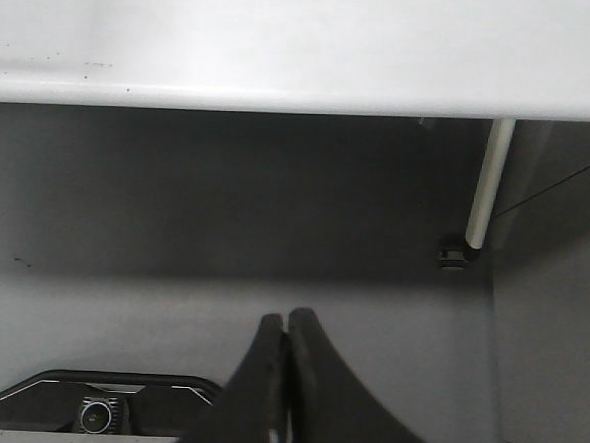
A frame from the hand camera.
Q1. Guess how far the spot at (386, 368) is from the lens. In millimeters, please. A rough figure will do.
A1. Approximately 1019 millimeters.

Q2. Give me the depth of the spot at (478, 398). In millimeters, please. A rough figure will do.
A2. Estimated at 1014 millimeters.

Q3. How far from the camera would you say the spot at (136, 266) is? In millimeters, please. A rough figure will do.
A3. Close to 1053 millimeters.

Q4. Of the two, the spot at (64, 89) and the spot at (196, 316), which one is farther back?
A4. The spot at (196, 316) lies farther out.

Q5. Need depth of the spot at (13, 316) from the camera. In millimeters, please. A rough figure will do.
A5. Close to 1023 millimeters.

